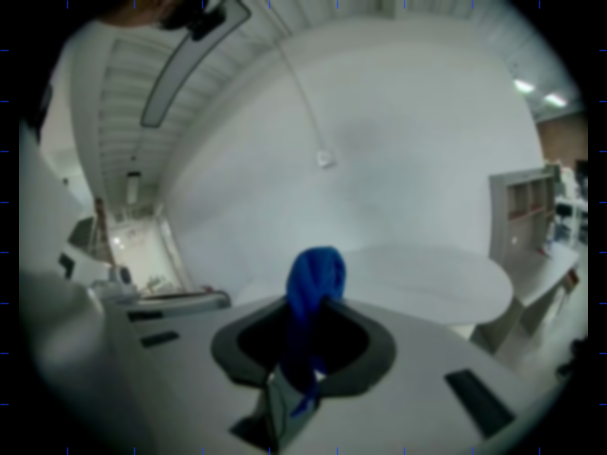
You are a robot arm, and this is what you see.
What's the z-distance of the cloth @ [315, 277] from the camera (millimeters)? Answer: About 98 mm
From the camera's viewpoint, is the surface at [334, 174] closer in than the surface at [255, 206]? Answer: Yes
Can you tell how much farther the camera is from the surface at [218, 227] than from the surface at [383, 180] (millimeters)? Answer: About 627 mm
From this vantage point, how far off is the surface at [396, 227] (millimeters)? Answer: About 705 mm
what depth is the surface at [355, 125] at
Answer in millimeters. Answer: About 642 mm
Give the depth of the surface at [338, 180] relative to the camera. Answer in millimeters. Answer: About 766 mm
